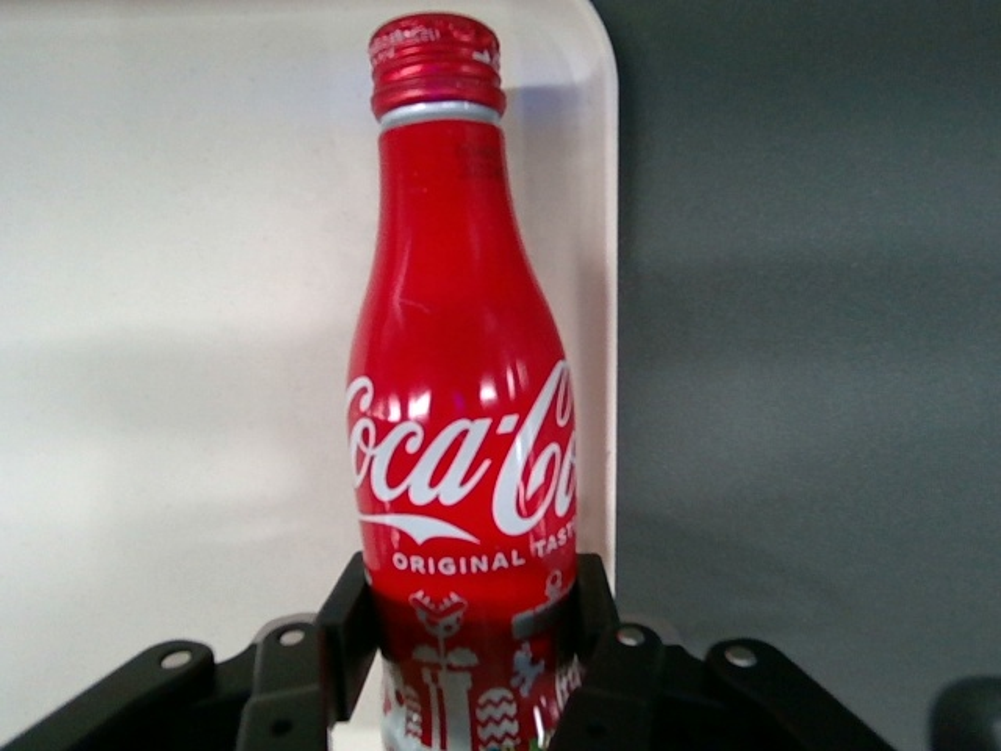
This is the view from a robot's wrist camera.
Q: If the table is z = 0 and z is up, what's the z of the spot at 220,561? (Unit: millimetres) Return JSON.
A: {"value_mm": 0}
